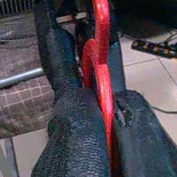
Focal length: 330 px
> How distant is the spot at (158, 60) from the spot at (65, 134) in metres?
Just about 1.464 metres.
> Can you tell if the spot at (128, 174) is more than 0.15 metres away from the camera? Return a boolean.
False
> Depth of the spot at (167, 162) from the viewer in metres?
0.062 metres or so.
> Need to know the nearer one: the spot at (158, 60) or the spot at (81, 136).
The spot at (81, 136) is in front.
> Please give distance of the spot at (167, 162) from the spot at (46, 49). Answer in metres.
I'd say 0.100 metres.
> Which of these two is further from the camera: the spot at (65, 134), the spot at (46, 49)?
I'd go with the spot at (46, 49).
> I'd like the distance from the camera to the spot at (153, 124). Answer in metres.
Around 0.071 metres.
